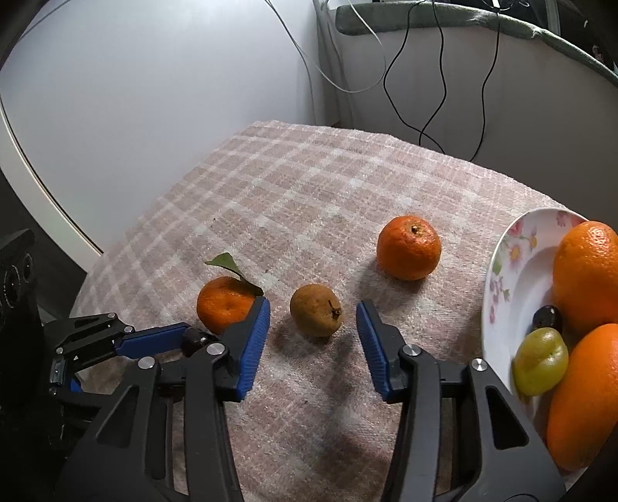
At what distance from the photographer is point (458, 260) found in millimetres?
138

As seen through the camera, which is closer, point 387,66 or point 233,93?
point 233,93

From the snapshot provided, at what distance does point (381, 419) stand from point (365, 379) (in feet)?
0.082

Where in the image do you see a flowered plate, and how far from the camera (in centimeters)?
(502,278), 9.5 centimeters

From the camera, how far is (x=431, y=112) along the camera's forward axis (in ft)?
1.288

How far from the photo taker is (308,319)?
11.9cm

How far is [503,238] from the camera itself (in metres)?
0.101

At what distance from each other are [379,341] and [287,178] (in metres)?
0.189

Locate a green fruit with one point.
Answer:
(541, 361)

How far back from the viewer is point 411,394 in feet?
0.185

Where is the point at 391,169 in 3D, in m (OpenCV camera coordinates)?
(0.076, -0.070, 0.210)

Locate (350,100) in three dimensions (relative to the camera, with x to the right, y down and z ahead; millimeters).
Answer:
(100, -360, 514)

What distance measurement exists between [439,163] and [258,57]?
1.227ft

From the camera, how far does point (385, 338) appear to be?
0.284 ft

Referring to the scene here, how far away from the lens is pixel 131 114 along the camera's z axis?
0.739 ft

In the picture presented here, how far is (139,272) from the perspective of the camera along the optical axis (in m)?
0.200

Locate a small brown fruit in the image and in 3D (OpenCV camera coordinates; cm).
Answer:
(316,315), at (0.3, 3.7, 11.8)

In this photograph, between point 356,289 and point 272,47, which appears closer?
point 356,289

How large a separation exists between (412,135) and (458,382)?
527 mm

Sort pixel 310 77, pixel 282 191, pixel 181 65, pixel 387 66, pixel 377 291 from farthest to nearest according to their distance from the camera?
pixel 310 77 → pixel 387 66 → pixel 181 65 → pixel 282 191 → pixel 377 291
